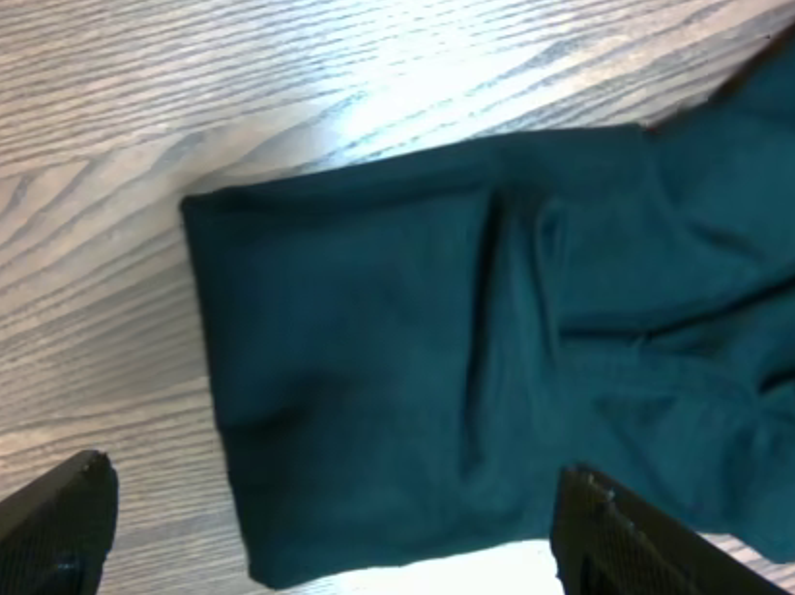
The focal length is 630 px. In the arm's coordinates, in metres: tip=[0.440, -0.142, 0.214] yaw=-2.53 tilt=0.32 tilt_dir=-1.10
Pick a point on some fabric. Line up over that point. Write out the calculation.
Fabric: pixel (648, 304)
Where the gripper would land: (317, 273)
Offset right in the image ≈ 0.165 m
Offset up in the image ≈ -0.016 m
Image right, in the arm's axes = (cos(yaw), sin(yaw)) = (cos(-2.53), sin(-2.53)) = (-0.819, -0.574)
Image up, in the arm's axes = (-sin(yaw), cos(yaw)) = (0.574, -0.819)
Move = offset right × image right + offset up × image up = 0.165 × (-0.819, -0.574) + (-0.016) × (0.574, -0.819) = (-0.144, -0.082) m
Target = tip + move = (0.440, -0.142) + (-0.144, -0.082) = (0.296, -0.224) m
Length of the move = √((-0.144)² + (-0.082)²) = 0.166 m
Lined up before moving (within 0.02 m)? 0.166 ≥ 0.02, so no
